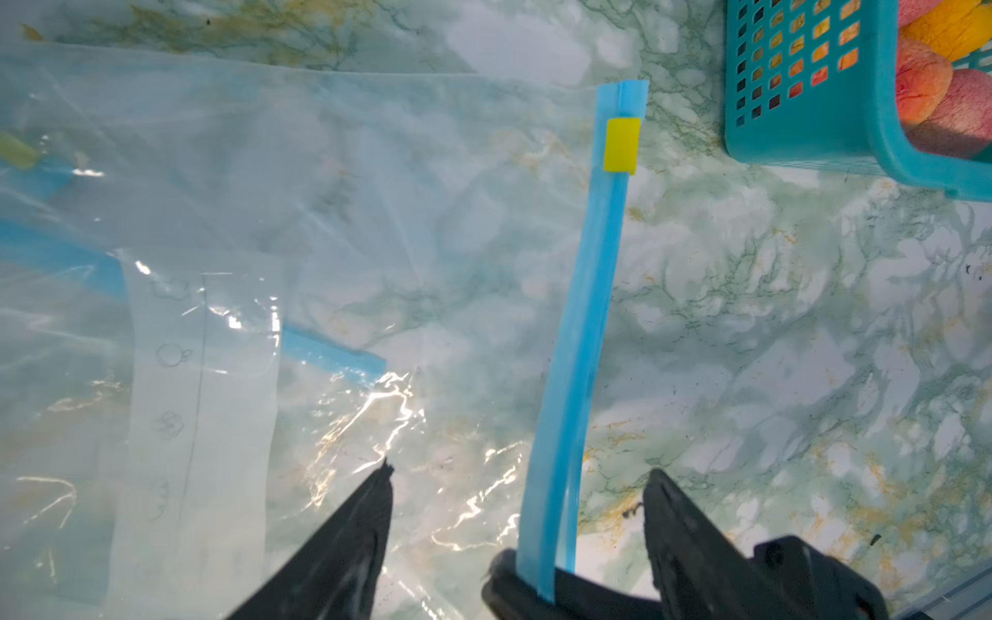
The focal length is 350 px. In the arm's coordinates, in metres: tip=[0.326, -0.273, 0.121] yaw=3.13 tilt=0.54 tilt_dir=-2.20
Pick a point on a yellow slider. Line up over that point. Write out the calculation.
Yellow slider: at (621, 145)
Spot straight below the gripper: (449, 379)
Error right in the picture ≈ 0.036 m
Error up in the picture ≈ 0.091 m
Picture right, in the arm's axes = (cos(yaw), sin(yaw)) = (cos(3.13), sin(3.13)) = (-1.000, 0.012)
Picture up, in the arm's axes = (-sin(yaw), cos(yaw)) = (-0.012, -1.000)
Move = error right * picture right + error up * picture up = 0.036 * (-1.000, 0.012) + 0.091 * (-0.012, -1.000) = (-0.037, -0.091) m
Target = tip + move = (0.326, -0.273) + (-0.037, -0.091) = (0.289, -0.364) m
Distance to move = sqrt((-0.037)^2 + (-0.091)^2) = 0.098 m
Lined up to begin with (within 0.02 m)? 0.098 >= 0.02, so no
